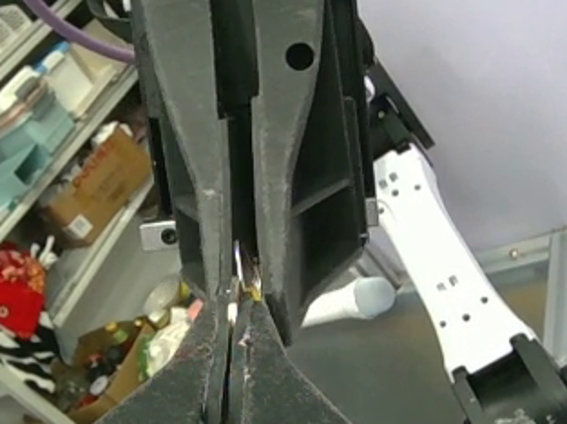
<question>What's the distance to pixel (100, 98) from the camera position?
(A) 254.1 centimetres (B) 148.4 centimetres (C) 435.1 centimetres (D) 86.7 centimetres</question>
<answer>(A)</answer>
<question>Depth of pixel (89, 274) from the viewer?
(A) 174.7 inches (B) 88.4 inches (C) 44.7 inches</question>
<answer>(B)</answer>
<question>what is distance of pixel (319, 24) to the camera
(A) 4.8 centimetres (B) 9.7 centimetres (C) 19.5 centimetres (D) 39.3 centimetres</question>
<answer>(C)</answer>
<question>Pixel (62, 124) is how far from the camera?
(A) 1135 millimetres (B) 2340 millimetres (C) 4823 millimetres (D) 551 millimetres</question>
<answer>(B)</answer>
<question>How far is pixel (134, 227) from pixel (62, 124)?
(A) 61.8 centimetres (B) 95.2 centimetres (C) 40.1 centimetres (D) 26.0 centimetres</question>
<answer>(A)</answer>
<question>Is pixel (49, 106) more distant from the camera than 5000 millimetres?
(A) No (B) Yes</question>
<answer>(A)</answer>
